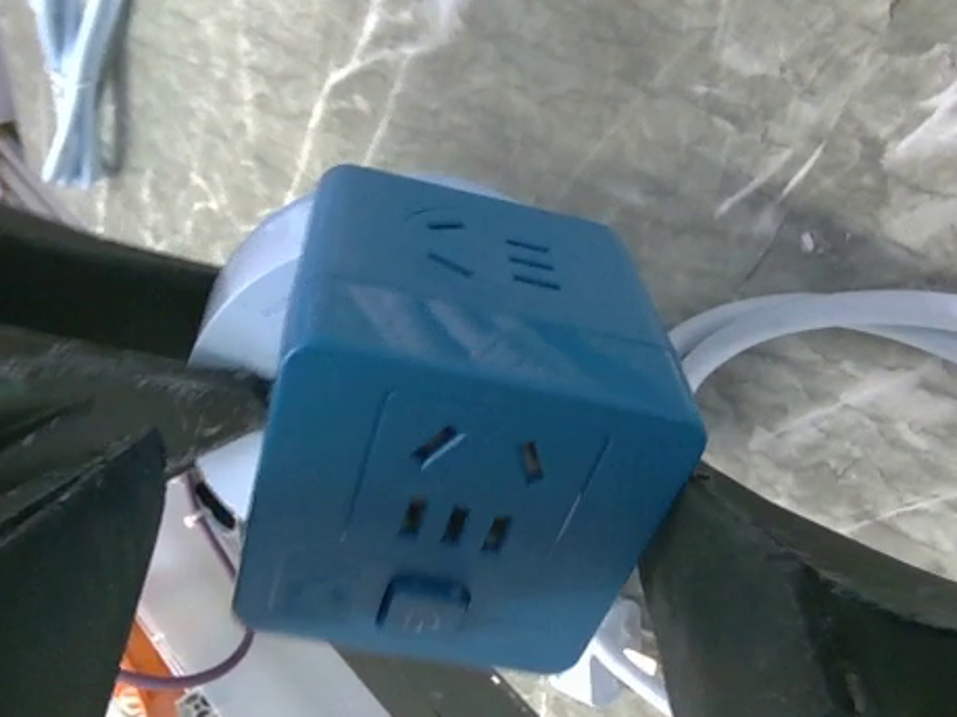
Query: Teleop here, how wide is the round blue socket hub at [484, 434] so I can set the jaws in mm? Digits only.
Result: 58
Query: If I'm looking through this camera, how far away is the round blue socket hub at [484, 434] in mm? Digits only.
Result: 109
